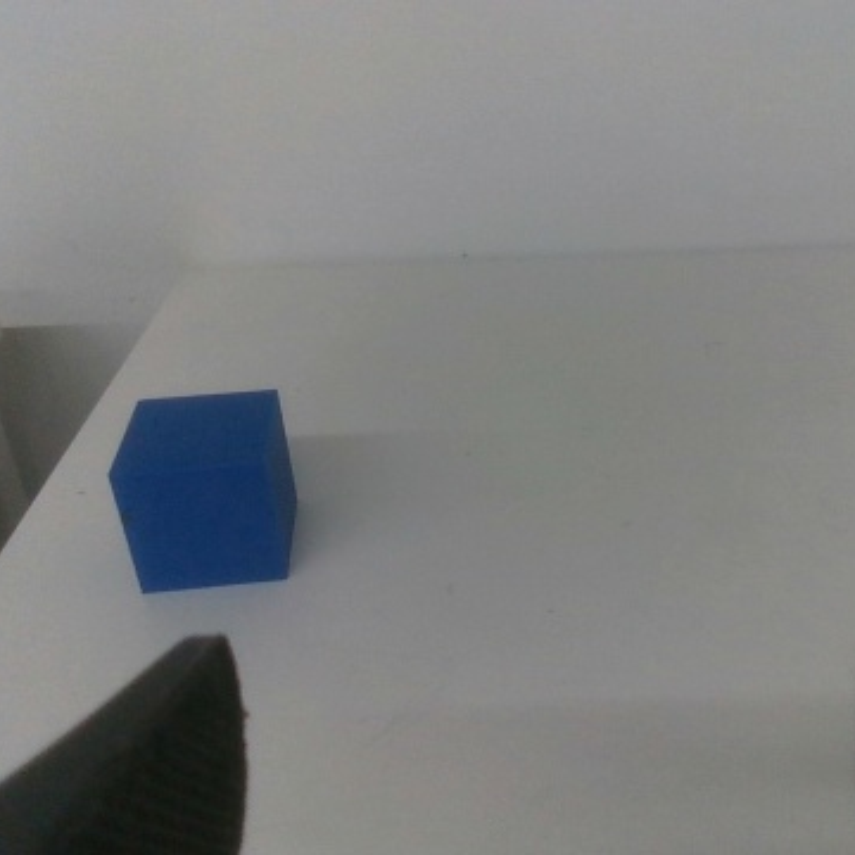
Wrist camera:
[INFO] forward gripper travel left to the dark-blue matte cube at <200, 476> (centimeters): 23.2
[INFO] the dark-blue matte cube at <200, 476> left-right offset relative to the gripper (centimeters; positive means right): -11.3
